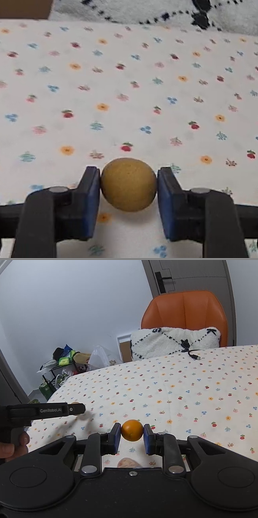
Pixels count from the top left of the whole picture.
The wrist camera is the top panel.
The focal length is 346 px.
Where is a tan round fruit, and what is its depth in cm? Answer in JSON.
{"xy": [128, 190], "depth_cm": 14.6}
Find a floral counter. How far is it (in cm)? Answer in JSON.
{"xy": [134, 86], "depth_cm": 26.6}
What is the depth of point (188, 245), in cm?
16.9
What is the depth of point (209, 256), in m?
0.068
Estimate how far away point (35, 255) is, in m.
0.067
